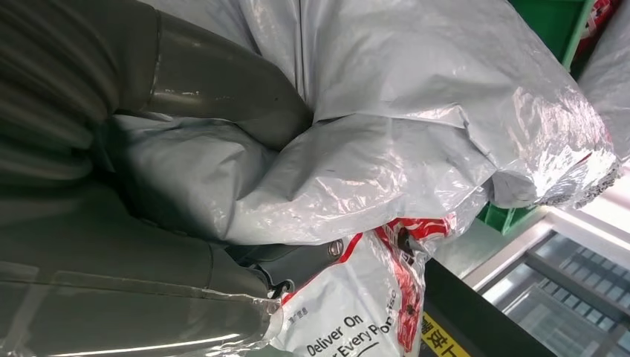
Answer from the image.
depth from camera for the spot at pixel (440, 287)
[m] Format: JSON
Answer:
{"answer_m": 0.305}
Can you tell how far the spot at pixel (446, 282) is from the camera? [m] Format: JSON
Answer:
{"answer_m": 0.307}
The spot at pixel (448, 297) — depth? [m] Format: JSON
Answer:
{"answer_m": 0.296}
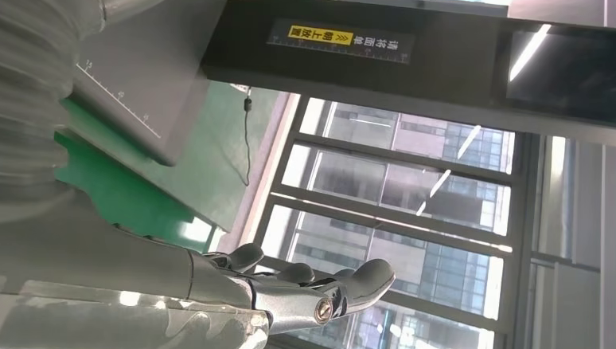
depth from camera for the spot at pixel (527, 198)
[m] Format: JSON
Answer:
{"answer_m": 2.560}
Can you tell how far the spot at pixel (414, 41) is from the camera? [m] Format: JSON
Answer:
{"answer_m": 0.446}
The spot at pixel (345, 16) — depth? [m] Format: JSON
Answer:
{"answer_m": 0.479}
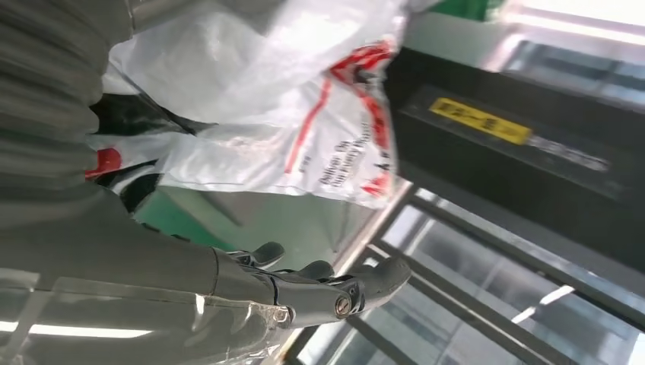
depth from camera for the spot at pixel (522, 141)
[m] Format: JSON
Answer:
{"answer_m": 0.293}
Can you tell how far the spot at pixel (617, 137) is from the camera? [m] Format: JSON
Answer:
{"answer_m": 0.267}
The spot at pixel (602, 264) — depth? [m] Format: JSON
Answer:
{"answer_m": 0.245}
